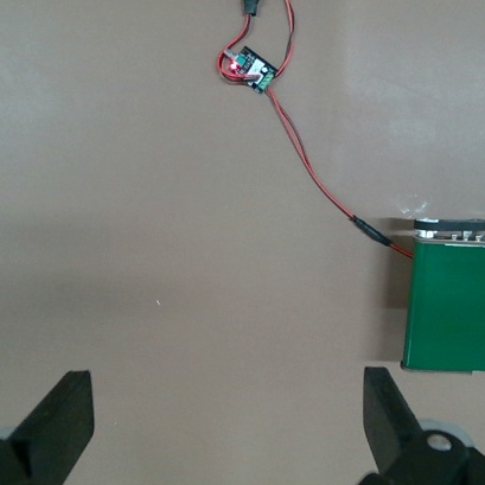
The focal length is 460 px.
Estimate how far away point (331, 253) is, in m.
0.583
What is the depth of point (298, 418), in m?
0.606
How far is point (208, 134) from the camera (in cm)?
55.8
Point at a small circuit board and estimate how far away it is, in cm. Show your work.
Position in the image: (251, 64)
Endpoints: (236, 57), (270, 83)
Apparent span = sqrt((270 - 236)**2 + (83 - 57)**2) = 43 px
Physical span ~ 5.0 cm
Depth = focal length * physical span / apparent span = 460 * 5.0 / 43 = 53.5 cm
